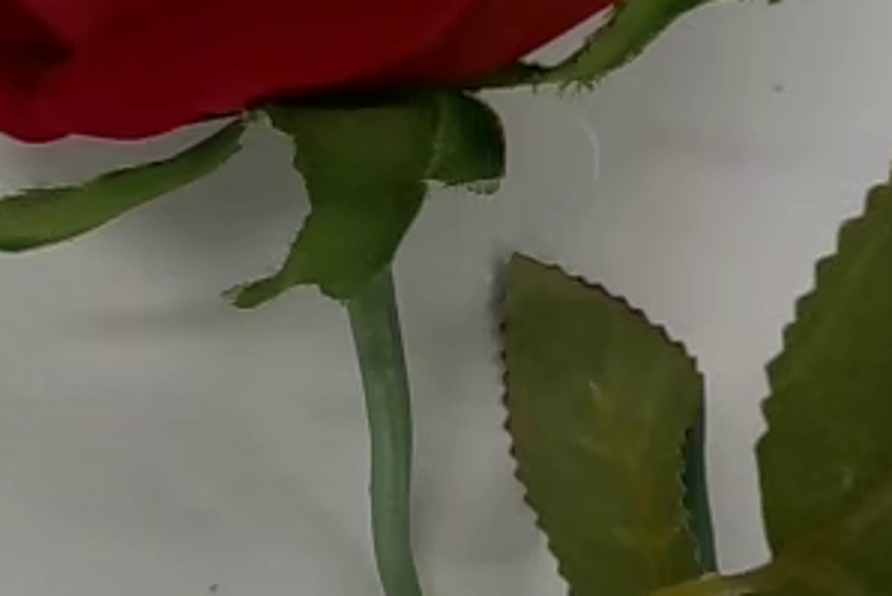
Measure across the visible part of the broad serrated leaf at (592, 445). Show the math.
Physical size ~ 2.2 cm
Edges: (514, 446), (694, 444)
Size in pixels = sqrt((694 - 514)**2 + (446 - 444)**2) = 180 px
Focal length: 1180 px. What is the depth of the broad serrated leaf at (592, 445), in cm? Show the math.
Distance = focal length * physical size / size in pixels = 1180 * 2.2 / 180 = 14.4 cm
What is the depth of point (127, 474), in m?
0.145
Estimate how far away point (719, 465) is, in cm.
15.4
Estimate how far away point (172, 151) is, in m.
0.140
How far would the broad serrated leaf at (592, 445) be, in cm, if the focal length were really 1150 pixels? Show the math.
Distance = focal length * physical size / size in pixels = 1150 * 2.2 / 180 = 14.1 cm
